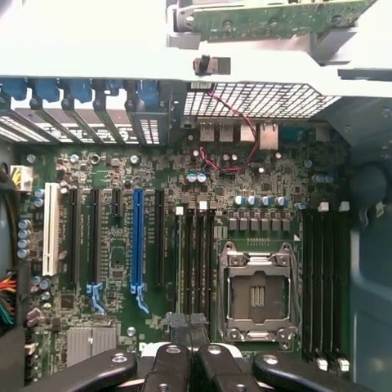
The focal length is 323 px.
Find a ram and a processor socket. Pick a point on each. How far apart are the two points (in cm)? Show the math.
Ram: pixel (274, 18), depth ≈ 28.0 cm
Processor socket: pixel (253, 294), depth ≈ 31.3 cm
Offset across the image ≈ 25.2 cm
Depth offset = 31.3 − 28.0 = 3.3 cm
Total distance = √(offset across the image² + depth offset²) = √(25.2² + 3.3²) = 25.4 cm
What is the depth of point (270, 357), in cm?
8.8
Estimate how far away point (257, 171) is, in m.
0.319
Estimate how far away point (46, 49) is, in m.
0.168
